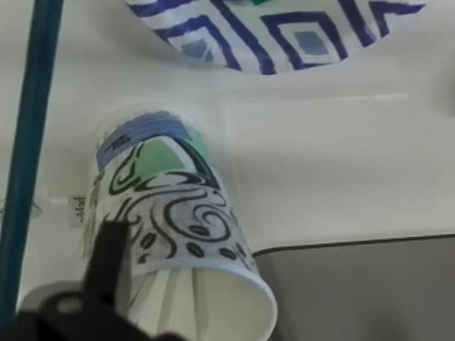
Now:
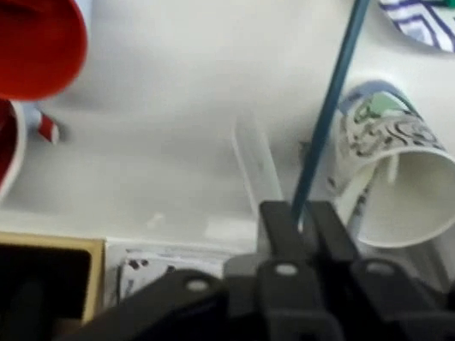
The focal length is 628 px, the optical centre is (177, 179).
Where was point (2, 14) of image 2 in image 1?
out of view
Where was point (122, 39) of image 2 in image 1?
out of view
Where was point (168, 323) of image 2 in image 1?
on the gripper
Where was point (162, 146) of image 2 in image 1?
out of view
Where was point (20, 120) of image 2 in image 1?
out of view
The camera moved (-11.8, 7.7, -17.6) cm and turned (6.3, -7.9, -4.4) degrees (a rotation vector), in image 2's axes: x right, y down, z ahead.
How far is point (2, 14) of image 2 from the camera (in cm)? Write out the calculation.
In image 1: out of view, so can't triangulate
Depth by eye ≈ 39.7 cm
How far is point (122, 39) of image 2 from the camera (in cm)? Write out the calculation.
In image 1: out of view, so can't triangulate
Depth by eye ≈ 47.4 cm
